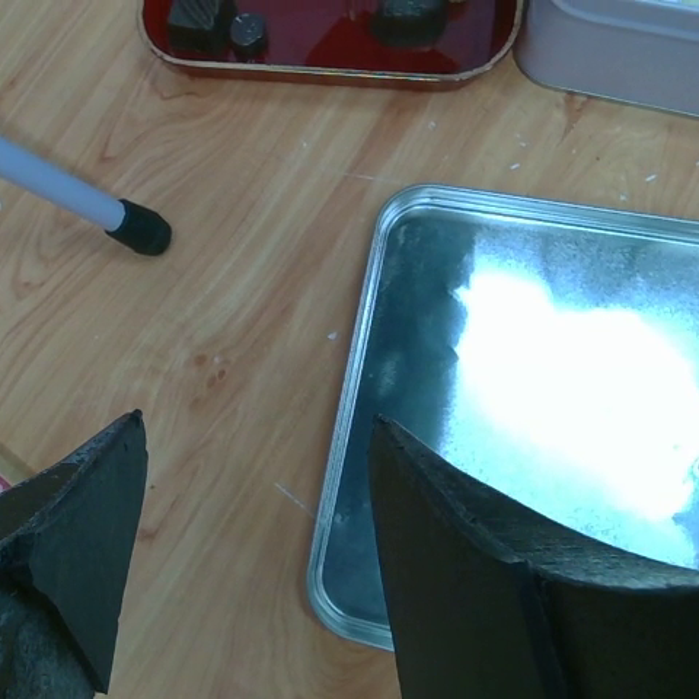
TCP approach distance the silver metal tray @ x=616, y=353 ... 78 millimeters
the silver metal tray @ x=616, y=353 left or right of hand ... right
